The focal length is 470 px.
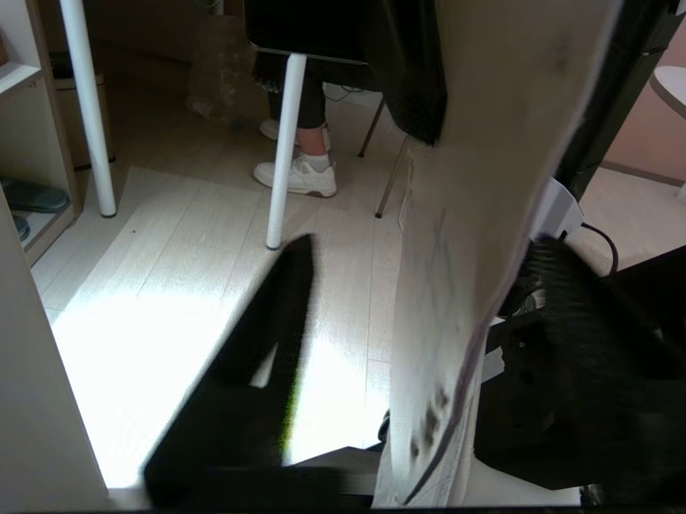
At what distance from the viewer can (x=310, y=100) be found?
58.96 inches

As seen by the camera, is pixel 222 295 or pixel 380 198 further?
pixel 380 198

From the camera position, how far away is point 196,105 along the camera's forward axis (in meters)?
1.91

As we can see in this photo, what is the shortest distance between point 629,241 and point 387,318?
1.28m

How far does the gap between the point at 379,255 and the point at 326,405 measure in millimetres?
584

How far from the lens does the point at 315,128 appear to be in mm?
1570

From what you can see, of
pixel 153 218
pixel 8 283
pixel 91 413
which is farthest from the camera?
pixel 153 218

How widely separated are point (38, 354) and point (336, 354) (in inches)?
29.94

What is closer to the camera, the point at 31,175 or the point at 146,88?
the point at 31,175

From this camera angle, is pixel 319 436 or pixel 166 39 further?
pixel 166 39

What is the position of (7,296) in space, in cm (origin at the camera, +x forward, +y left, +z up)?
(47.3, 32.0, -3.8)

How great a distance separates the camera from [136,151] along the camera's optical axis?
5.468 feet

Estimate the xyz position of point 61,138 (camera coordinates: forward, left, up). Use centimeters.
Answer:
(124.5, 70.7, 29.8)

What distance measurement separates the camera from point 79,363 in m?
1.06

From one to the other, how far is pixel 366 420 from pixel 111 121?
55.79 inches

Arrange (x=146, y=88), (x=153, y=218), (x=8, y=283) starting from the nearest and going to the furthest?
(x=8, y=283) < (x=153, y=218) < (x=146, y=88)

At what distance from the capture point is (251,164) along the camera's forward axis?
5.805ft

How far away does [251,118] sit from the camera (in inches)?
75.22

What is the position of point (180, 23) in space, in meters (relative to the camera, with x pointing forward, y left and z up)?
(2.155, 0.719, 1.037)

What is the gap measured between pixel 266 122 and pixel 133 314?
3.310 ft

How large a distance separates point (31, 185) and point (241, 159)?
0.67 m

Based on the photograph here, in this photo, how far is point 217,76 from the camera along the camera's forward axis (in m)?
1.78

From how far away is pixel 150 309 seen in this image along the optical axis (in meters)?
1.21
